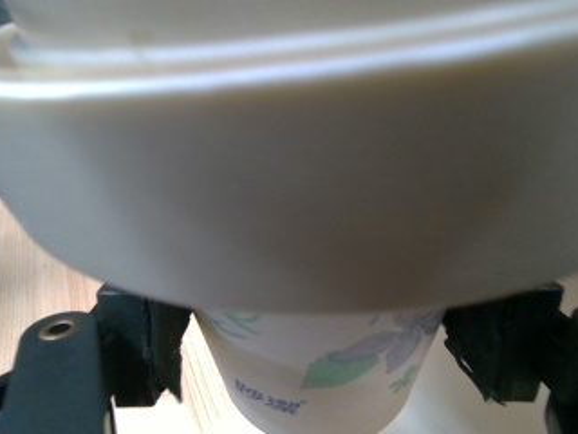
Along the camera's viewing axis, the bottom paper cup at 320,380 is 0.072 metres out.
The camera is separated from the point at 528,378 by 0.074 metres.
The 3D distance between the bottom paper cup at 320,380 and the point at 102,317 comes to 0.041 metres.
From the viewpoint of this photo, the point at 2,277 is 0.300 metres away.
The point at 156,355 has a depth from the camera of 0.071 metres.
